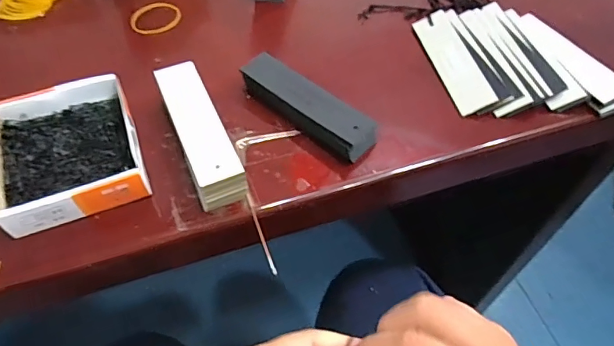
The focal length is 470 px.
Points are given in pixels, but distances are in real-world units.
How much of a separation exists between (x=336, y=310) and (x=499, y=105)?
0.31 metres

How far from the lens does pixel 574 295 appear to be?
1026 millimetres

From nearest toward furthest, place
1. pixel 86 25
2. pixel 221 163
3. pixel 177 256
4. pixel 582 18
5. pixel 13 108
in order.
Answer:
pixel 221 163, pixel 13 108, pixel 86 25, pixel 582 18, pixel 177 256

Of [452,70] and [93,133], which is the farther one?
[452,70]

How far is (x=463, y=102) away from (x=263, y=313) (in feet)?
2.56

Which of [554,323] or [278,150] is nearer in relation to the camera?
[278,150]

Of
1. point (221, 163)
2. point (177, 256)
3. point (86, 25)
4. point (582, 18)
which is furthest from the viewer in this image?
point (177, 256)

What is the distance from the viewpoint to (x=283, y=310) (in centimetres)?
105.0

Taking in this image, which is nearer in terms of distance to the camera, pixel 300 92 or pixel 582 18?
pixel 300 92

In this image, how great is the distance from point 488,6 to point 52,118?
1.386ft

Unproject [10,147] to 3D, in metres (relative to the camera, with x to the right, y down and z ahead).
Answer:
(-0.227, -0.019, 0.356)

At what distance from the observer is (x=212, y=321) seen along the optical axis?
1.03 metres

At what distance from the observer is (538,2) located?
0.65 m

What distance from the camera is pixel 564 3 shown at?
2.004ft

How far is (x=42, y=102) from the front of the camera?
14.66 inches

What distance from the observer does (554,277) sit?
3.397 feet

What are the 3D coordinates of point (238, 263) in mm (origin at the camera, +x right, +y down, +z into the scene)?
(-154, 202, 1040)

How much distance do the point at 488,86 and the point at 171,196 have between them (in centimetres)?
28.0

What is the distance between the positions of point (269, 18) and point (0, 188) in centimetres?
32.7

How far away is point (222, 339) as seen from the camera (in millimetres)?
1033

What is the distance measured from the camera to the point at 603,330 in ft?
3.35

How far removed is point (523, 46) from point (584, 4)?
0.738ft

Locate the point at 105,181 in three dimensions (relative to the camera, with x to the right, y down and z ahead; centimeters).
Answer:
(-14.0, 0.6, 32.4)
